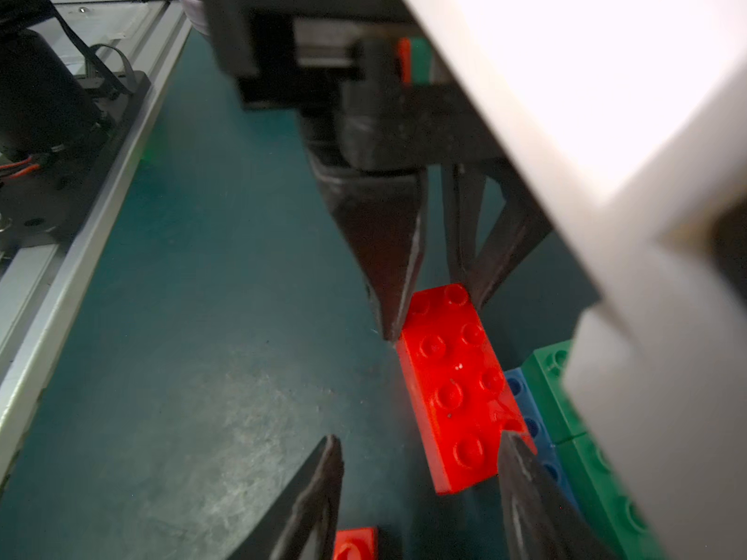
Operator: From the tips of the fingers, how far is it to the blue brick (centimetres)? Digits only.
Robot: 6.8
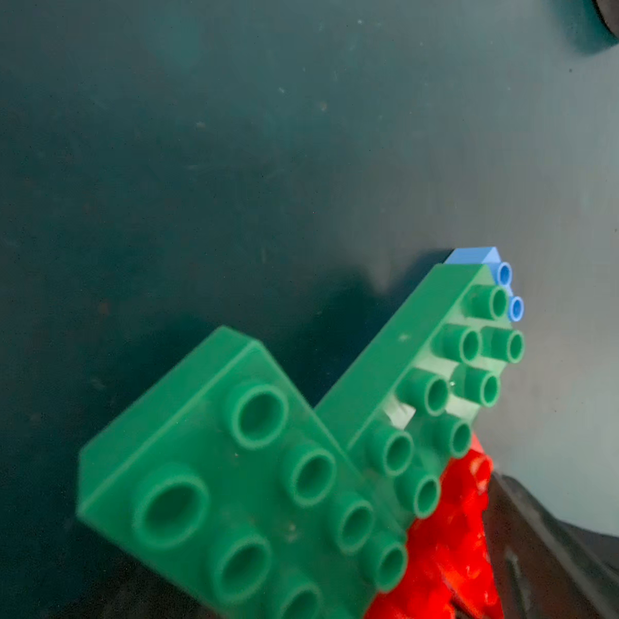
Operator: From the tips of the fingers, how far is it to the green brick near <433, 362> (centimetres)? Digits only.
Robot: 4.1
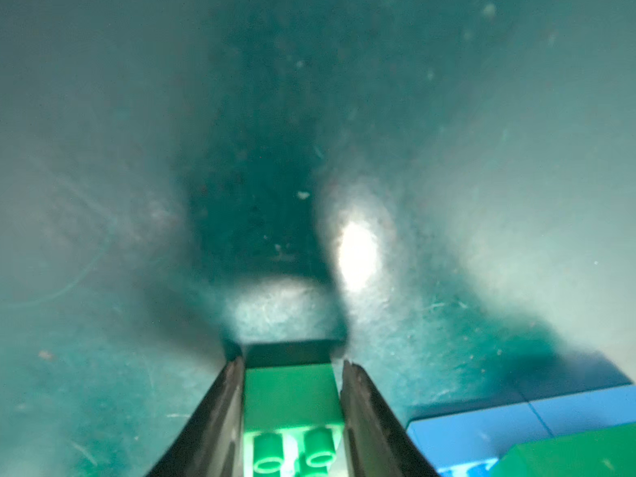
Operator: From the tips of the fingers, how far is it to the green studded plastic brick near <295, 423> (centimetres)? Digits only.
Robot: 1.8
